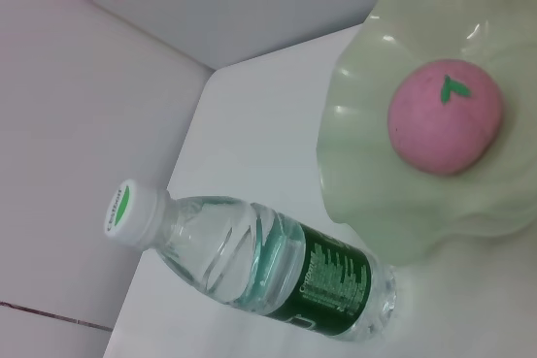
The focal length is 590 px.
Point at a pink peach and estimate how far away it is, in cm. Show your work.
Position in the image: (446, 115)
Edges: (408, 162), (481, 69)
Size in the image = √((481 - 408)² + (162 - 69)²) = 118 px
True size ≈ 6.6 cm
Distance from the camera = focal length · true size / size in the image = 590 · 6.6 / 118 = 33.0 cm
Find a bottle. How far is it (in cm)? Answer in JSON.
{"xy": [283, 276], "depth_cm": 31.9}
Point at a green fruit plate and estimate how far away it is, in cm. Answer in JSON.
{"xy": [388, 214], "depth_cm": 35.4}
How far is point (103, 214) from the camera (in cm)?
71.7
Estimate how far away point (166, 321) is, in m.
0.606
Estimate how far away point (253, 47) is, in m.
0.647
